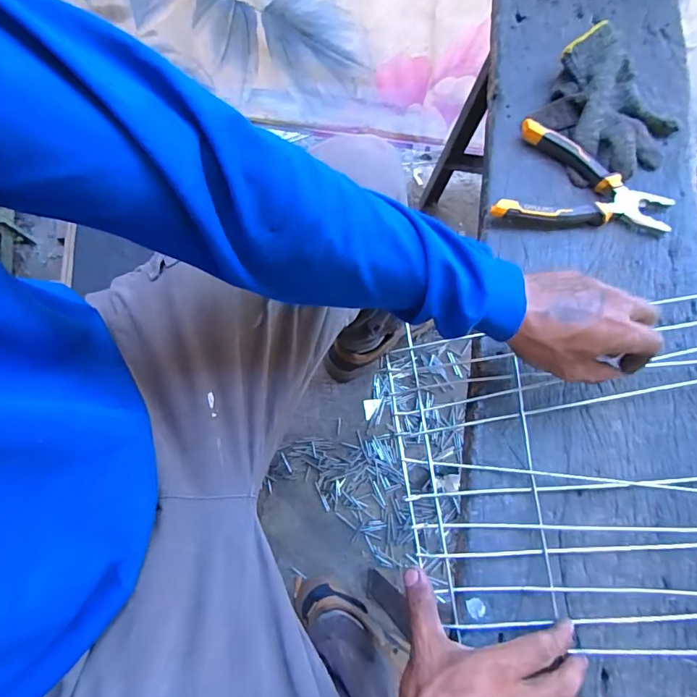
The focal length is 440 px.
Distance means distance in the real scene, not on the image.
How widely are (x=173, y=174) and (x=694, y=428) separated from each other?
0.507 metres

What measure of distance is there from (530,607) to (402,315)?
286mm

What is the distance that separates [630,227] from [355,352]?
17.03 inches

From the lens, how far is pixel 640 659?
37.5 cm

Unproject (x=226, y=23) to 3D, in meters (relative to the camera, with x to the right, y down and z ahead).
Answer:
(-0.227, -0.603, 0.817)

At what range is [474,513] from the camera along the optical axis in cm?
41.0

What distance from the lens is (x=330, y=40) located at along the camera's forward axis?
828mm

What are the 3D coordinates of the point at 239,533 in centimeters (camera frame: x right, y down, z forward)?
(-9.3, 15.7, 37.4)

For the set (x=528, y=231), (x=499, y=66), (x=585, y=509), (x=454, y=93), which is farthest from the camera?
(x=454, y=93)

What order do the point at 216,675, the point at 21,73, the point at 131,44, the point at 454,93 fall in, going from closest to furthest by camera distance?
the point at 21,73 → the point at 131,44 → the point at 216,675 → the point at 454,93

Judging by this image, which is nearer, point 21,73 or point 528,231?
point 21,73

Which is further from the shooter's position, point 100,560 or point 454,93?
point 454,93

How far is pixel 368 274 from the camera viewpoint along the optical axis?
0.987 ft

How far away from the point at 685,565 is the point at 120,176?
20.98 inches

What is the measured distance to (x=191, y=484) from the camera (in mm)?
374

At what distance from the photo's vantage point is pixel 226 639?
0.334 m

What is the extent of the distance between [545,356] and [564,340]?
2.0 centimetres

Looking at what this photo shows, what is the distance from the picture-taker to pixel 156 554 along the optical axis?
34.7 cm

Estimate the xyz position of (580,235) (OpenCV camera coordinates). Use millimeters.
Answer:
(260, -127, 492)

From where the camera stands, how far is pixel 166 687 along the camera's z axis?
32.0cm

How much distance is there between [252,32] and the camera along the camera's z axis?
827 mm

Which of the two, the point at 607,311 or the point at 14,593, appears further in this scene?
the point at 607,311
